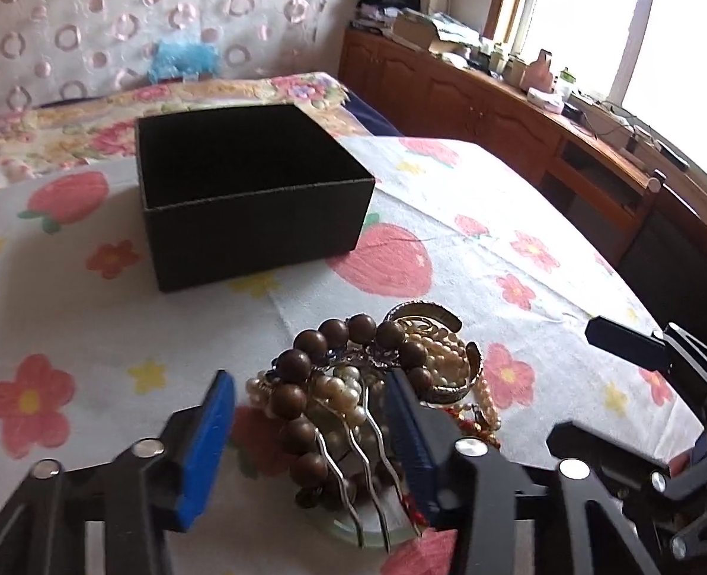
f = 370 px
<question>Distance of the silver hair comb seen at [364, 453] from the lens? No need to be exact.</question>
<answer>Approximately 5 in.</answer>
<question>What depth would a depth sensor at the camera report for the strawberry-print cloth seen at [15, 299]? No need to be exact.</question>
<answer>Approximately 6 in.</answer>
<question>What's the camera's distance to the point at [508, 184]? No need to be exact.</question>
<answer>Approximately 15 in.</answer>
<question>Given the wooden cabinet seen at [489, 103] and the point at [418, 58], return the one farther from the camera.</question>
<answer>The point at [418, 58].</answer>
